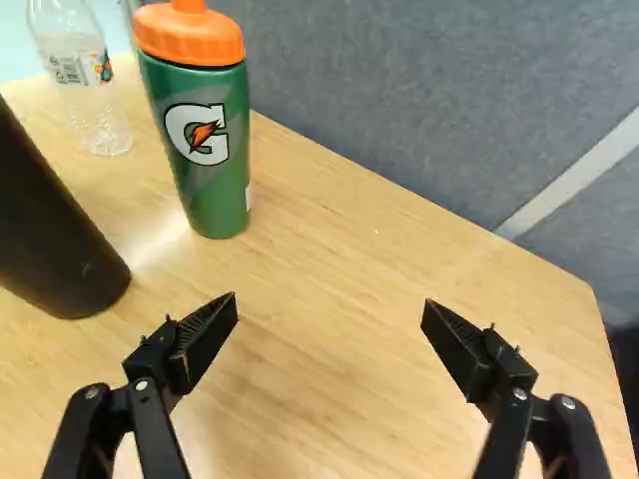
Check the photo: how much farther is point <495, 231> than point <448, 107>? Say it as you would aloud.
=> One hundred one millimetres.
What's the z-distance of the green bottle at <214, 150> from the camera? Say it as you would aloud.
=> Two hundred millimetres.
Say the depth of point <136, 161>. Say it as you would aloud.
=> Three hundred thirty-eight millimetres.
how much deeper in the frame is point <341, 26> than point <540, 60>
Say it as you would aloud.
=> Sixty-three millimetres.
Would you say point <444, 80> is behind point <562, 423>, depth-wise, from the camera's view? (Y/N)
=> Y.
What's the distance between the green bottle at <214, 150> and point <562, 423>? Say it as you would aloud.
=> Two hundred sixty-six millimetres.
